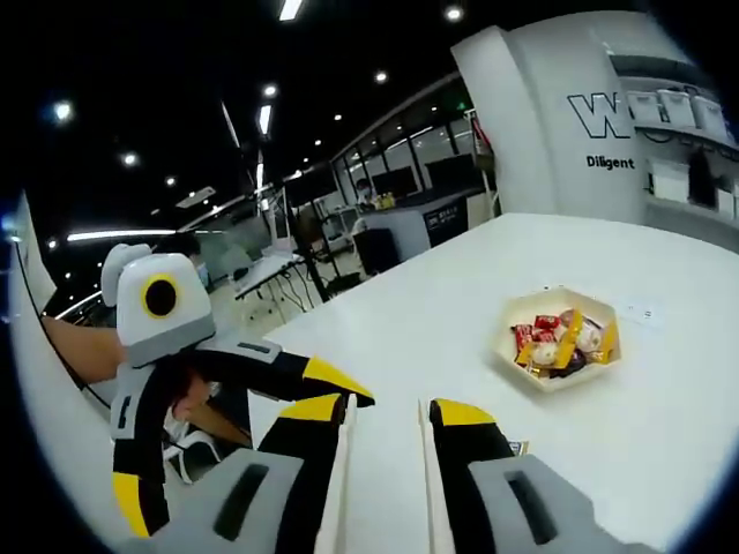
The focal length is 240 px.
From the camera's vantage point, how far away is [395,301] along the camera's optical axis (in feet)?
1.908

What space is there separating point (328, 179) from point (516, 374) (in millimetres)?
2765

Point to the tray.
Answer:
[543, 376]

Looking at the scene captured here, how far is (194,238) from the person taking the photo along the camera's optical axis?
12.761ft

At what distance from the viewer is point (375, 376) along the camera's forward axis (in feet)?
1.218

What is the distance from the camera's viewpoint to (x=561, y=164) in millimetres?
1721

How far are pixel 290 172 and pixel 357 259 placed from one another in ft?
9.039

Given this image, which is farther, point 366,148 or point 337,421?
point 366,148

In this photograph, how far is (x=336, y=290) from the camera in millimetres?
2950

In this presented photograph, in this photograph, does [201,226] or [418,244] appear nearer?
[418,244]

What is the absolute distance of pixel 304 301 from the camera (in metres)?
3.075

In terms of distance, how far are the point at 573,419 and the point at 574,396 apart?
1.37 inches

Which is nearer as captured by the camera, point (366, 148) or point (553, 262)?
point (553, 262)

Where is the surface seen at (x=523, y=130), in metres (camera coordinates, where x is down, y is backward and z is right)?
(-1.548, -1.723, 1.364)

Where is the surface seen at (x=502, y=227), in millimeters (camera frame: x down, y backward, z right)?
(-239, -852, 463)

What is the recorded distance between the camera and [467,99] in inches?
103.06

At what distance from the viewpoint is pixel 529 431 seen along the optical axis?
201mm

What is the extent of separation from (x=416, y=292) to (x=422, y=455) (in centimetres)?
41.0
